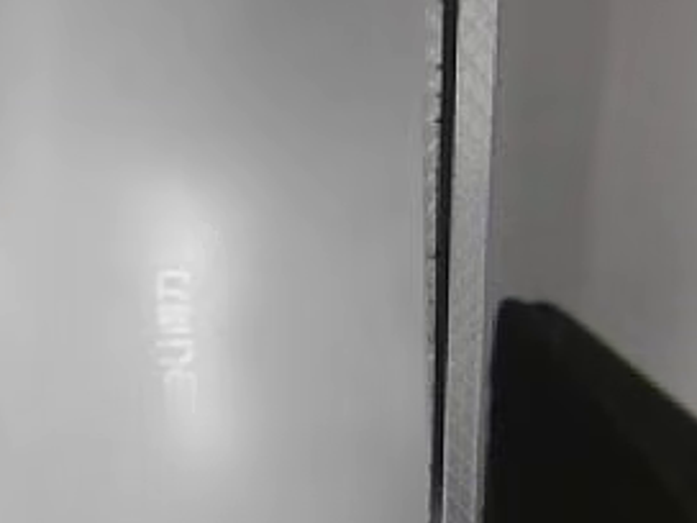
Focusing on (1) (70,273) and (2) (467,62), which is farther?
(2) (467,62)

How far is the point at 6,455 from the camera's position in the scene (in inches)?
7.05

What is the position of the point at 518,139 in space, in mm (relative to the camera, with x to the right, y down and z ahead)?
(27, -20, 205)

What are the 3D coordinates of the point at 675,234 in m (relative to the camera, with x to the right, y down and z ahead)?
(0.053, -0.005, 0.215)

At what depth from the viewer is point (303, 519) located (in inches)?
7.39

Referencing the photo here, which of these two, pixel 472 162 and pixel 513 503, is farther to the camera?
pixel 472 162

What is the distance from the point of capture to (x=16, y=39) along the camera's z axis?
0.15 metres

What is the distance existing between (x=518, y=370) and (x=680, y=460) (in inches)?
0.79

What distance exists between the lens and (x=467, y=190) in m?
0.21

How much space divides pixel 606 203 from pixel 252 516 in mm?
76

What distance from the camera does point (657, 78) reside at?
0.658 ft

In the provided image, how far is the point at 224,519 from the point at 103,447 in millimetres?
21

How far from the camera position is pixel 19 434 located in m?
0.18

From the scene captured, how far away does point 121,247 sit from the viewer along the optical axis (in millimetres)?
163

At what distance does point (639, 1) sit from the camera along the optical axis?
0.637 ft

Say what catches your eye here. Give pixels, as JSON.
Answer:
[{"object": "eraser", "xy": [157, 75]}]
